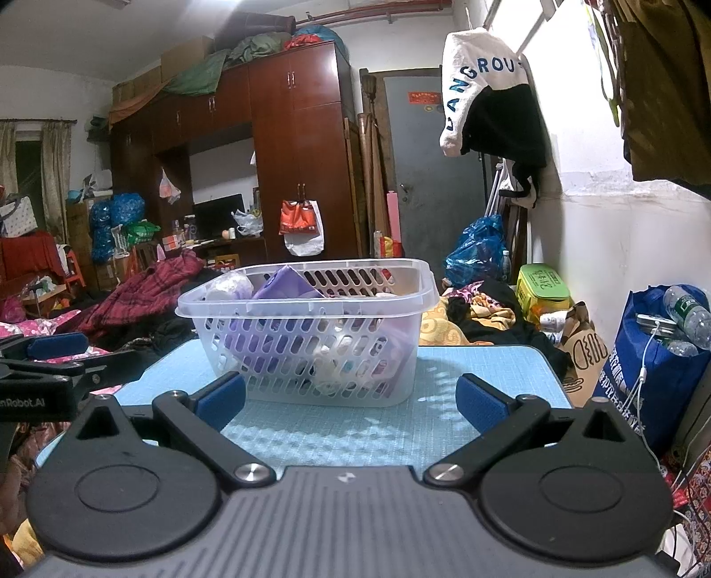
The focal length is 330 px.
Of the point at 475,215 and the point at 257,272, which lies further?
the point at 475,215

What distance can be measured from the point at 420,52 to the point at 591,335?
9.230 feet

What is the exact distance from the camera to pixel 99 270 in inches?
102.99

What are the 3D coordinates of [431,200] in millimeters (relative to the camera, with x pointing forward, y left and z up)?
(2600, -653, 795)

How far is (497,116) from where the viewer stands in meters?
1.096

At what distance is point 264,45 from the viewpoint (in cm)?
210.4

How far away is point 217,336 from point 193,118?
2.974m

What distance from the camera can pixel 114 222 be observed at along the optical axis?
2531mm

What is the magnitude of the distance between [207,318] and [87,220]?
11.395 feet

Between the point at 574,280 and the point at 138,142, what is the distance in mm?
3722

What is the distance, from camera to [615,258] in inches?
27.99

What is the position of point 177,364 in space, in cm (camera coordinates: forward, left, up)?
(46.5, 27.6, -10.7)

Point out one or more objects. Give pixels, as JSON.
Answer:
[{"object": "basket", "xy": [418, 289]}, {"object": "mat", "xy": [467, 369]}]

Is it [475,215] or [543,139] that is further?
[475,215]

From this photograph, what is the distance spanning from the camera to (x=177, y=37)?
223.9 centimetres

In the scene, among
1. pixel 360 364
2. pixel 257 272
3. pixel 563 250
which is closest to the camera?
pixel 360 364

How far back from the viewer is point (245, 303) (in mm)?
307

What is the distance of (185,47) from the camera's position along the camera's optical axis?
2222 mm
